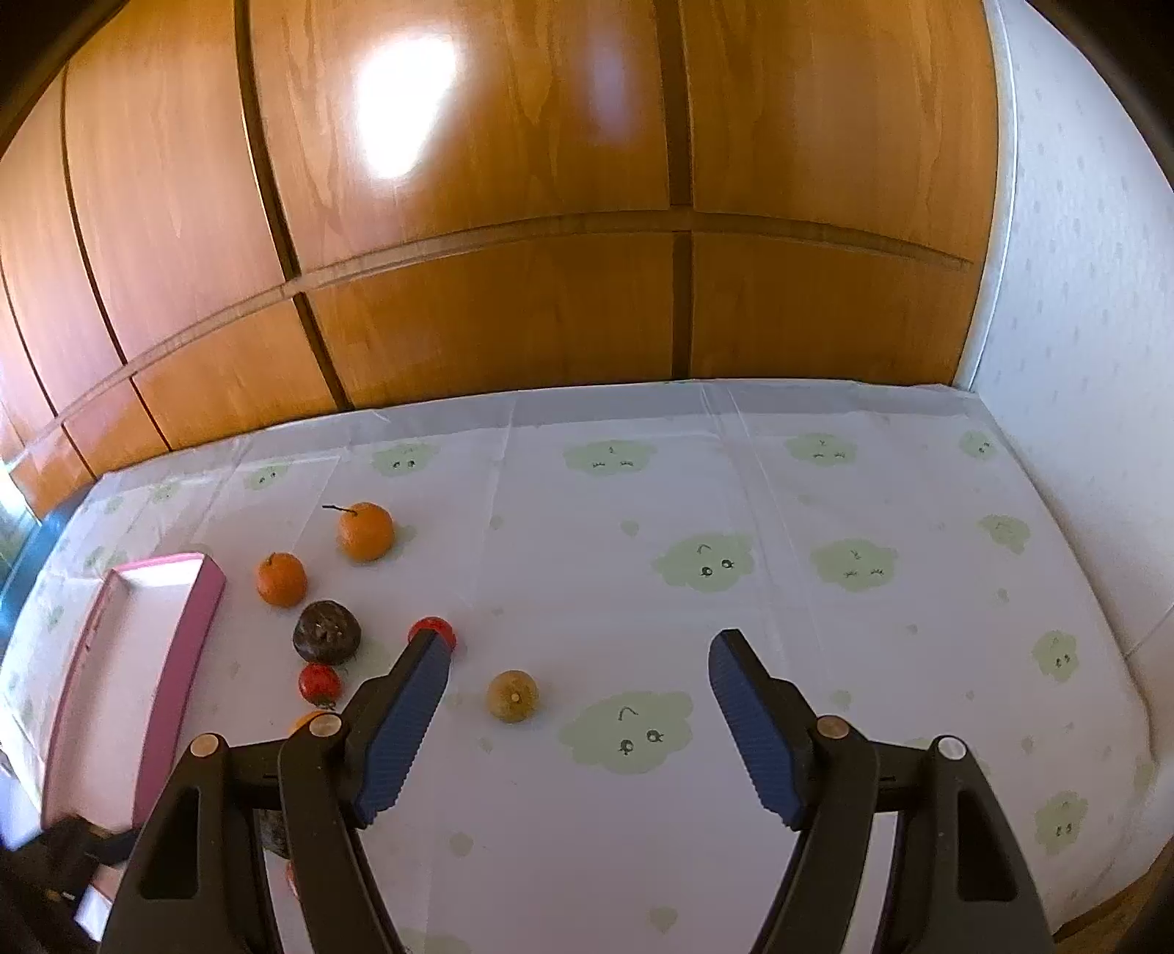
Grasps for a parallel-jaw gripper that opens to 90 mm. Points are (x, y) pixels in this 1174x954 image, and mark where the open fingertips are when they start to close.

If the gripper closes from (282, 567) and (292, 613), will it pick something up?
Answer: Yes

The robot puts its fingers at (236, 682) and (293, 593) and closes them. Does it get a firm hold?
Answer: No

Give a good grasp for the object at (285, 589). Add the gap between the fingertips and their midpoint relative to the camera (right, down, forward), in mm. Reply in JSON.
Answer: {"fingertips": [[258, 630], [315, 547]], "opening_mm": 79, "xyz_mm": [-210, 54, 275]}

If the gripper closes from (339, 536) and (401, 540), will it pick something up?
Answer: Yes

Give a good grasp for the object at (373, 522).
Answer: [[329, 572], [412, 507]]

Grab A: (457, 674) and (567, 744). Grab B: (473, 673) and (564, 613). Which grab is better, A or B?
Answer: A

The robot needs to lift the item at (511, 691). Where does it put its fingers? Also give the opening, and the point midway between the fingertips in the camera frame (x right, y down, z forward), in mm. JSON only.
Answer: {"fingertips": [[475, 724], [555, 678]], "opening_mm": 49, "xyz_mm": [-32, 98, 218]}

